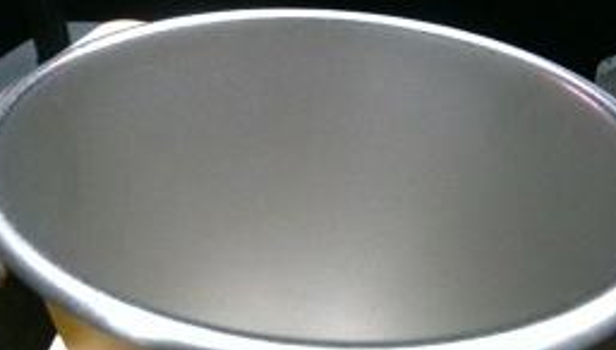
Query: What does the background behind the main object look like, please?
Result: Mostly dark or black
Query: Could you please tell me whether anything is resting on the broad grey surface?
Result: No, the grey surface appears to be empty.
Query: closer one? pixel column 82, row 142 / the point at column 327, row 226
Answer in a sentence.
Result: That's pixel column 82, row 142.
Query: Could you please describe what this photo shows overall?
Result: A round, grey metallic-looking object with a shiny raised rim fills most of the view. Its broad surface looks plain, with a soft bright reflection near the bottom. The surroundings are mostly dark, with a bit of something yellowish-tan at the lower left.
Query: Camera-to-pixel column 550, row 252 range? Answer in a sentence.
Result: The camera is 0.071 m from pixel column 550, row 252.
